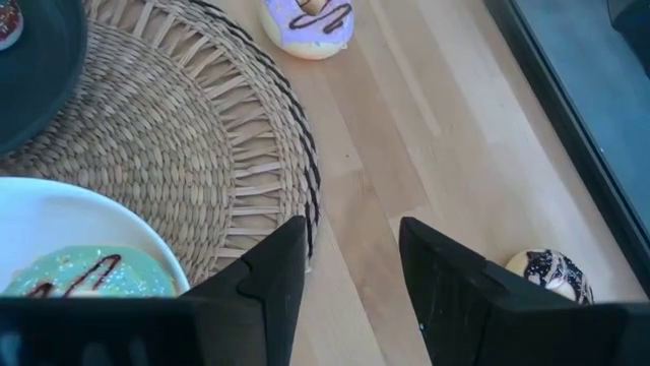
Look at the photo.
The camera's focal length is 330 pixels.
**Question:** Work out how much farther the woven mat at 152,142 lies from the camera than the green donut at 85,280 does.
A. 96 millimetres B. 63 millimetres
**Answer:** B

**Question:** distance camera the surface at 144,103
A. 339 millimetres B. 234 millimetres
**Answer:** B

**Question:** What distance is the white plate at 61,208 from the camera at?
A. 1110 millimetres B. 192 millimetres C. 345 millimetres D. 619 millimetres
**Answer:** B

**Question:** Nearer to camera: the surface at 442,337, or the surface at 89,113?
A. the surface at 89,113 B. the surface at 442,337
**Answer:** B

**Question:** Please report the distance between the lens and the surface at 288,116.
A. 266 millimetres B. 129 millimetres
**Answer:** A

